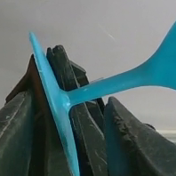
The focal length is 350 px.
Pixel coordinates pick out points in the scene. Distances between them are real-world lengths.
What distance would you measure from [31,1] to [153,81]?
0.625 m

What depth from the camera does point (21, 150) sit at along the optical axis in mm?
98

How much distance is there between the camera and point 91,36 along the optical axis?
794 millimetres

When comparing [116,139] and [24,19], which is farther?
[24,19]

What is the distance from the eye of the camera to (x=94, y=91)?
172 millimetres

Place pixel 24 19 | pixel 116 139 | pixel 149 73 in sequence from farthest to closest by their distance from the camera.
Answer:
1. pixel 24 19
2. pixel 149 73
3. pixel 116 139

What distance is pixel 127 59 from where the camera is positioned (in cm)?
82.6

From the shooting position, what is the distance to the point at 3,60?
874 mm

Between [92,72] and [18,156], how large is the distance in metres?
0.773

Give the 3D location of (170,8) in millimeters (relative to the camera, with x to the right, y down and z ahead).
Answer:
(172, -167, 725)

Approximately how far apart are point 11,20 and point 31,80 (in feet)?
2.075

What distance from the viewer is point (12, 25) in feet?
2.614

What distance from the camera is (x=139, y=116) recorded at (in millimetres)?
959

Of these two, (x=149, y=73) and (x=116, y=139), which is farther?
(x=149, y=73)

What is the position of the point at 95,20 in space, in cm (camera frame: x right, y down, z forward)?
(1.6, -14.9, 76.5)

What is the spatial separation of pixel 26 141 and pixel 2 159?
0.029 metres

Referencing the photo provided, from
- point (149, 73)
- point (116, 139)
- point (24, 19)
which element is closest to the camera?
point (116, 139)

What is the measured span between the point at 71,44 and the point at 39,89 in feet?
2.079

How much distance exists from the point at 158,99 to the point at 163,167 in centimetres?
85.4

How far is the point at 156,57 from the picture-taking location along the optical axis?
17.3 cm

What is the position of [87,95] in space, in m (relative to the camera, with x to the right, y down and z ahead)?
(0.000, 0.003, 0.171)

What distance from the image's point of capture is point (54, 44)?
0.822 meters
